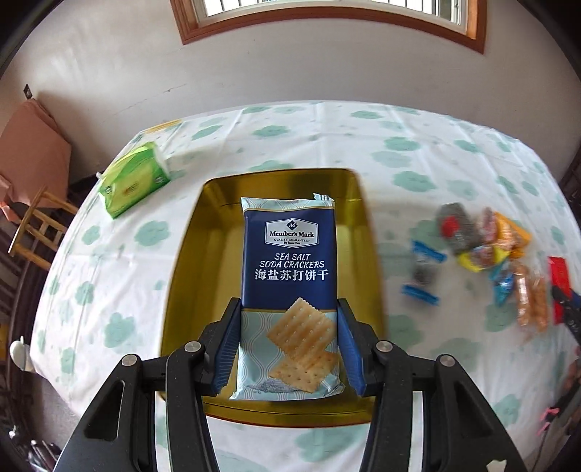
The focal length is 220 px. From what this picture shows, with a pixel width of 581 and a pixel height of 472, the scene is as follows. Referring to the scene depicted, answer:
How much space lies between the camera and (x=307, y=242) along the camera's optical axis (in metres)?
0.122

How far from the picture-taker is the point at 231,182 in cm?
24.5

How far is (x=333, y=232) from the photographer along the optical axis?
0.124 m

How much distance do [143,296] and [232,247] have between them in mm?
130

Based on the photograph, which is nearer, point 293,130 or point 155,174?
point 155,174

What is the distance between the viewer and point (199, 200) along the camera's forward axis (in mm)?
228

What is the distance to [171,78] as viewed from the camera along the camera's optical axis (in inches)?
33.61

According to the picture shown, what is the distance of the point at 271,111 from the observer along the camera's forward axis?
16.83 inches

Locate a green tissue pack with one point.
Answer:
[134, 178]

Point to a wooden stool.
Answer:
[48, 222]

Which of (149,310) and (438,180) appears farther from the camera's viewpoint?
(438,180)

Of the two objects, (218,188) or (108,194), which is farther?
(108,194)

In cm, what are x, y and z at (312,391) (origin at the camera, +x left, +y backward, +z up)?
(-1.2, -9.5, -7.3)

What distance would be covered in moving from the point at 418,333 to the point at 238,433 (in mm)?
191

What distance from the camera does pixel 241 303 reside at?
0.369ft

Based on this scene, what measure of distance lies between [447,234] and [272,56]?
108.9 cm

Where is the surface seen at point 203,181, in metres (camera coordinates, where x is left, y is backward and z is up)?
(0.133, -0.320, 0.102)

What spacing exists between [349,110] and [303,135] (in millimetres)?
151

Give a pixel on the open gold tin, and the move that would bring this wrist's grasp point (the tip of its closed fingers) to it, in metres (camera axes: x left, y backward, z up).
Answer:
(188, 262), offset (0.100, -0.077, 0.019)

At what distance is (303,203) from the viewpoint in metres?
0.130
